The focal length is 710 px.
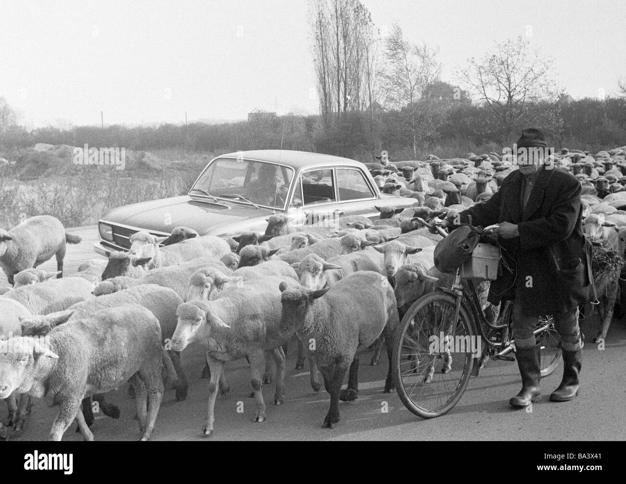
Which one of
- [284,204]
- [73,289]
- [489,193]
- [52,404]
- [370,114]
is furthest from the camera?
[370,114]

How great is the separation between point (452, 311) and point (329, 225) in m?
5.20

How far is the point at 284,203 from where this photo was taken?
402 inches

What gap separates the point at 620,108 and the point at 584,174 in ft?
129

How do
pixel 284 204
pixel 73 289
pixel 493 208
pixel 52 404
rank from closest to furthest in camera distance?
pixel 52 404, pixel 493 208, pixel 73 289, pixel 284 204

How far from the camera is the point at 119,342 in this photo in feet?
18.2

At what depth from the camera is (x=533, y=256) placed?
19.0ft

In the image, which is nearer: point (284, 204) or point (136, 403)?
point (136, 403)

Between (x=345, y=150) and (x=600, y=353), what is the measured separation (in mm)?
41886

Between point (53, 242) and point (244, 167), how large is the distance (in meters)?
3.16

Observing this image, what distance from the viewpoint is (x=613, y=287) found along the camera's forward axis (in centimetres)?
801

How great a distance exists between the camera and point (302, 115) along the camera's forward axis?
2077 inches

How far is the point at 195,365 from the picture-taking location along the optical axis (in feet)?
25.3

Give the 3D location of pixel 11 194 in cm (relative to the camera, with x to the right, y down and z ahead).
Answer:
(-783, -122, 1850)

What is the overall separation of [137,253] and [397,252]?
10.2 feet

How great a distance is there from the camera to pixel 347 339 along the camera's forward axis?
6.10 metres

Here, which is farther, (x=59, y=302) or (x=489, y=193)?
(x=489, y=193)

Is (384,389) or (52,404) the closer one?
(52,404)

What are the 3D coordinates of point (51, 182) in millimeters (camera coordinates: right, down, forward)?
(-11085, -2519, 30141)

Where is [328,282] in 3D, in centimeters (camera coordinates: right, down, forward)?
(16, 42, 738)

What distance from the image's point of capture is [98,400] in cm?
621

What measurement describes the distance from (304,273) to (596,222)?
4.05 meters

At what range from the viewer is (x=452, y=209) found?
10578mm
